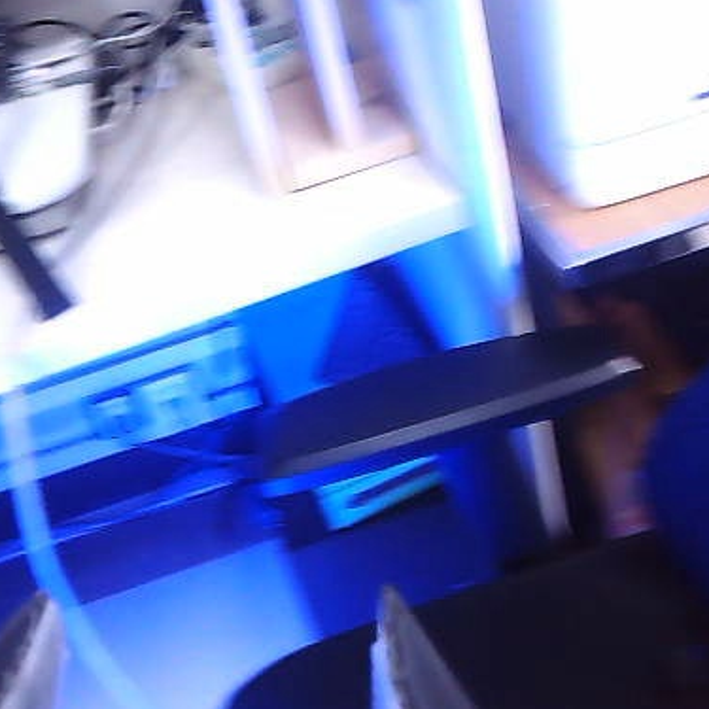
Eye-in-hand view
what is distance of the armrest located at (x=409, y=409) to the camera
579 millimetres

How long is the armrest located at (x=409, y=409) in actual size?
255 millimetres

